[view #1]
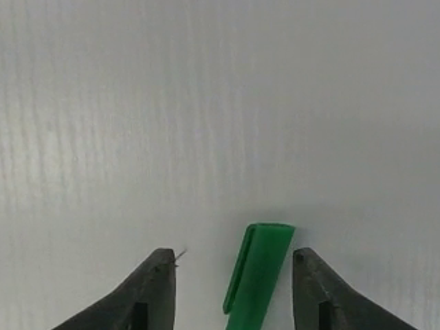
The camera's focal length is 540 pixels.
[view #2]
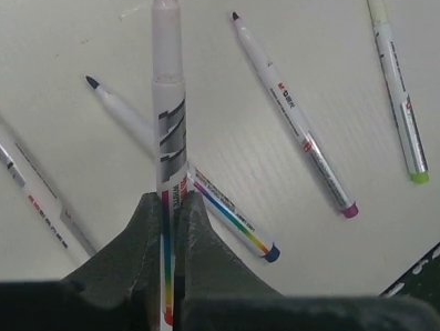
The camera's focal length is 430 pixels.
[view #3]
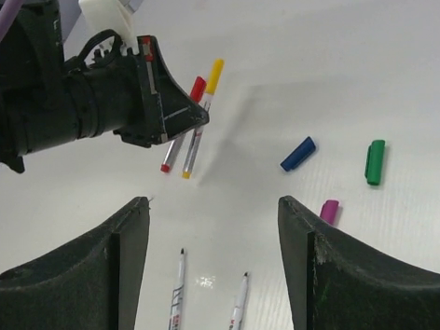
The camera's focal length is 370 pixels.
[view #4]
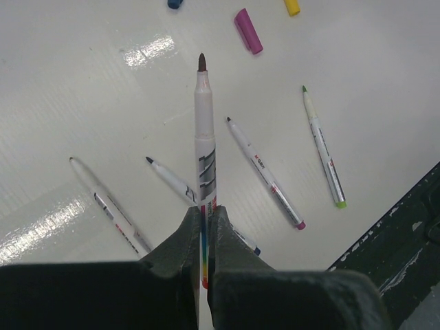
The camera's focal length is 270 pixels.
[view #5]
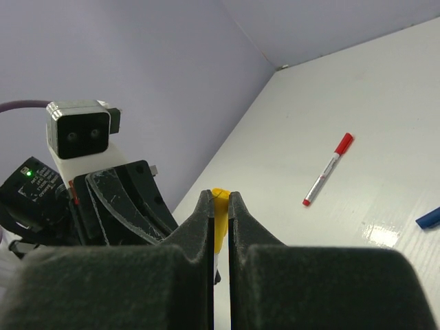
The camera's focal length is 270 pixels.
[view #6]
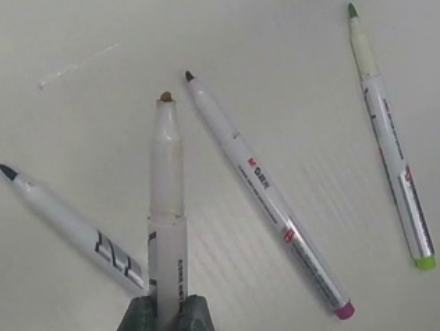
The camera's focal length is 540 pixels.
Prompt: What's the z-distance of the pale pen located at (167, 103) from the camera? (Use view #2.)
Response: 0.116 meters.

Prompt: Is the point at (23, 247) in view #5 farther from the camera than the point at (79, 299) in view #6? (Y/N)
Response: Y.

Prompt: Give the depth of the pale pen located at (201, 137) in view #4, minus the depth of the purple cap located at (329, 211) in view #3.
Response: -0.210 meters.

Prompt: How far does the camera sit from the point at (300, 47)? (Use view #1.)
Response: 0.168 meters.

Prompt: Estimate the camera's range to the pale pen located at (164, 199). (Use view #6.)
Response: 0.131 meters.

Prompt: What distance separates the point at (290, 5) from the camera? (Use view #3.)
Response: 0.490 meters.

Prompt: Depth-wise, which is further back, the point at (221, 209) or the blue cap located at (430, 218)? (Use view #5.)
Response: The blue cap located at (430, 218).

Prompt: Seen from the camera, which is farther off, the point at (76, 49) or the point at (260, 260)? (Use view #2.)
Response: The point at (260, 260).

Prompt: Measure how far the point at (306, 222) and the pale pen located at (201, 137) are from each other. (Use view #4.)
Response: 0.197 meters.

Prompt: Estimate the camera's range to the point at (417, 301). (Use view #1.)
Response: 0.171 meters.

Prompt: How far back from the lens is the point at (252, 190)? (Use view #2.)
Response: 0.234 meters.

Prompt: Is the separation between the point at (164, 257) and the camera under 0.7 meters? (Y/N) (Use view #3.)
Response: Y.

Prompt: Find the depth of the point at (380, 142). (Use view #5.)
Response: 0.397 meters.

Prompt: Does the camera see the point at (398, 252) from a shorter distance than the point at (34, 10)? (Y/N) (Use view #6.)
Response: N.

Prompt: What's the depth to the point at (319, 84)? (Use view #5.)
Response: 0.636 meters.

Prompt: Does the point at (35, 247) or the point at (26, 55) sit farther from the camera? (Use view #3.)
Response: The point at (35, 247).

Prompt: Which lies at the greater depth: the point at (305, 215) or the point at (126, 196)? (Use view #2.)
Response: The point at (305, 215).

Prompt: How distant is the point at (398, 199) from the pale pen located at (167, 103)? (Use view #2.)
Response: 0.203 meters.

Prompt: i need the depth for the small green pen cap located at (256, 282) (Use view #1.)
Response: 0.169 meters.

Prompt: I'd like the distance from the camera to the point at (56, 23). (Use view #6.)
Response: 0.207 meters.

